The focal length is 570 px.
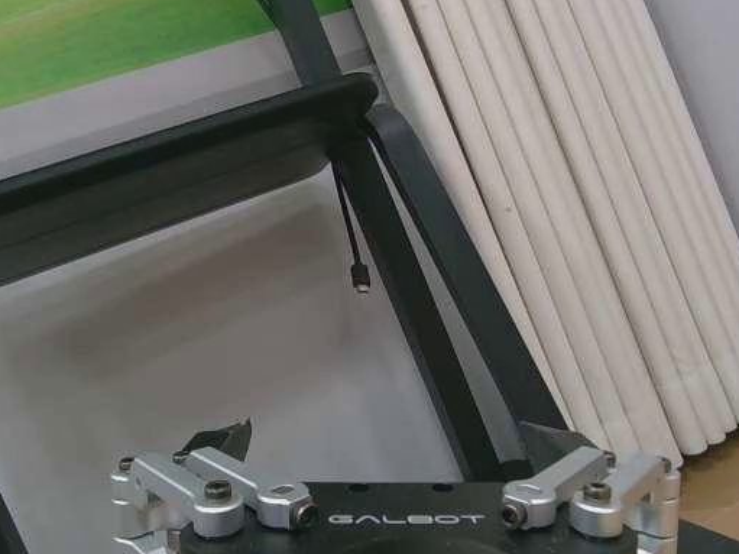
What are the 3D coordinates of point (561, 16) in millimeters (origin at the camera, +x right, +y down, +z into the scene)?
(254, -344, 764)

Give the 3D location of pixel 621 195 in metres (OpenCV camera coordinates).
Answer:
(0.336, -0.108, 0.764)

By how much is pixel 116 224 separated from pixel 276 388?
0.30 m

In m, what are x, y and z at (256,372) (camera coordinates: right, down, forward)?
(-0.153, 0.130, 0.761)

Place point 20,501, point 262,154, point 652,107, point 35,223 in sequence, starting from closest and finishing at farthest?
point 35,223
point 262,154
point 20,501
point 652,107

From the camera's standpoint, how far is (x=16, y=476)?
673 mm

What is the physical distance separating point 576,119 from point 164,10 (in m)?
0.57

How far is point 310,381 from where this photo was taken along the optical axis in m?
0.78

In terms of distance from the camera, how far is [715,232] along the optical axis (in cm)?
79.9

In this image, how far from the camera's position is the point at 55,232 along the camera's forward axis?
52.7 cm

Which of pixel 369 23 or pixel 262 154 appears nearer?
pixel 262 154

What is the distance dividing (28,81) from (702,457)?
1032mm

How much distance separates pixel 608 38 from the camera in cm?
77.9

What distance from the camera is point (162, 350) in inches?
28.79

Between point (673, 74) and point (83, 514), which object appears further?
point (673, 74)

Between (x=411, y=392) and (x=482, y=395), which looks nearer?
(x=482, y=395)

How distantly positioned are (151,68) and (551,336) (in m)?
0.63

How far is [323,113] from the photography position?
0.53 metres

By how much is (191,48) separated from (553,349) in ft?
2.05

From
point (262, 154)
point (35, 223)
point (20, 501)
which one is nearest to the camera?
point (35, 223)

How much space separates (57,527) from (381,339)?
0.48 metres

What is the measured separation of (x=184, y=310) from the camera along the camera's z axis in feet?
2.44

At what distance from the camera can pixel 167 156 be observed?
0.47 metres
